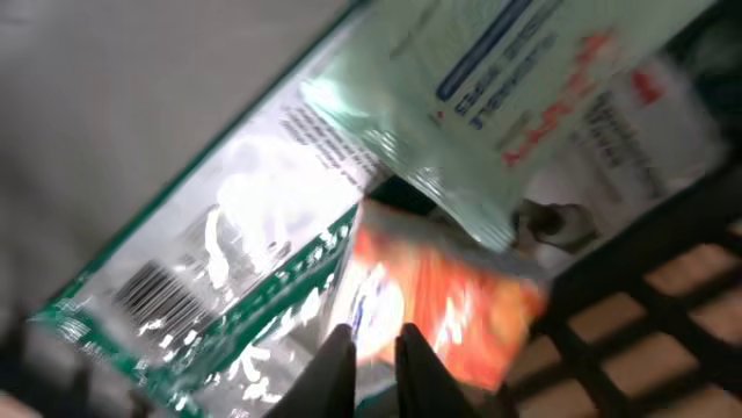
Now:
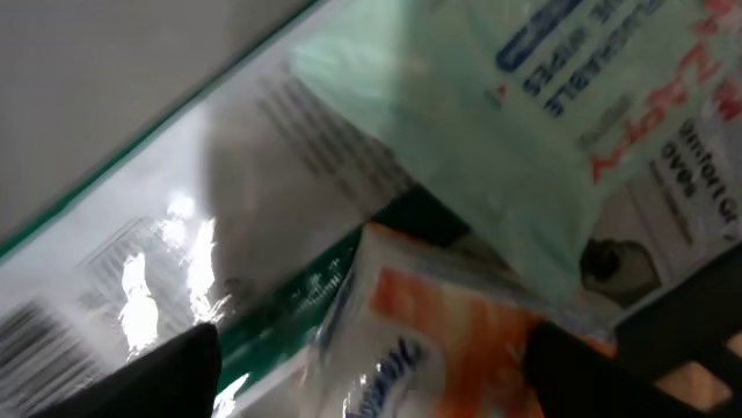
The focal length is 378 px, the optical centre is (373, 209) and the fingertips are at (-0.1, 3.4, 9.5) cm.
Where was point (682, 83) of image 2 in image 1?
[568, 99]
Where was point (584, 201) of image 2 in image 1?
[505, 183]
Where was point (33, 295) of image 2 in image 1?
[150, 257]
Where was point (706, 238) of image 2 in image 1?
[634, 198]
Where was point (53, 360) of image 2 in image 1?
[168, 297]
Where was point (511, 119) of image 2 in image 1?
[448, 133]
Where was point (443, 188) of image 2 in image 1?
[412, 179]
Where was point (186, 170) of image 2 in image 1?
[239, 170]
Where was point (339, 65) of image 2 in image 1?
[333, 99]
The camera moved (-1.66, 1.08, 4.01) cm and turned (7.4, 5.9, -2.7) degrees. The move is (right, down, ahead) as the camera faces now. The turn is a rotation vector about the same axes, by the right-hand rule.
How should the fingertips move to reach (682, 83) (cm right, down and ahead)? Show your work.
Match in image 1: (568, 99)
Lens distortion: small
Without the rotation = (568, 99) rotated by (-7.4, -5.9, 2.7) degrees = (520, 162)
Parallax in x = 520 − 682 = -162 px
Pixels from centre = 520 − 373 = 147 px
Depth = (focal length × move right − pixels from centre × move ahead) ÷ parallax = (378 × (-1.66) − 147 × 4.01) ÷ (-162) = (-627.48 − 589.47) ÷ (-162) = -1216.95 ÷ (-162) = 7.5 cm
Right of the camera = (x − centre x) × depth ÷ focal length = (682 − 373) × 7.5 ÷ 378 = 6.1 cm
Down from the camera = (y − centre y) × depth ÷ focal length = (83 − 209) × 7.5 ÷ 378 = -2.5 cm
Offset = (right, down, depth) − fingertips = (6.1, -2.5, 7.5) − (-0.1, 3.4, 9.5) = (6.2, -5.9, -2.0) cm
Between the fingers? no
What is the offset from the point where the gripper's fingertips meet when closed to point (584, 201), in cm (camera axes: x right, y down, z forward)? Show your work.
Match in image 1: (505, 183)
Lens distortion: small
Without the rotation = (505, 183) rotated by (-7.4, -5.9, 2.7) degrees = (463, 237)
Parallax in x = 463 − 584 = -121 px
Pixels from centre = 463 − 373 = 90 px
Depth = (focal length × move right − pixels from centre × move ahead) ÷ parallax = (378 × (-1.66) − 90 × 4.01) ÷ (-121) = (-627.48 − 360.9) ÷ (-121) = -988.38 ÷ (-121) = 8.2 cm
Right of the camera = (x − centre x) × depth ÷ focal length = (584 − 373) × 8.2 ÷ 378 = 4.6 cm
Down from the camera = (y − centre y) × depth ÷ focal length = (201 − 209) × 8.2 ÷ 378 = -0.2 cm
Offset = (right, down, depth) − fingertips = (4.6, -0.2, 8.2) − (-0.1, 3.4, 9.5) = (4.7, -3.6, -1.3) cm
Between the fingers? no
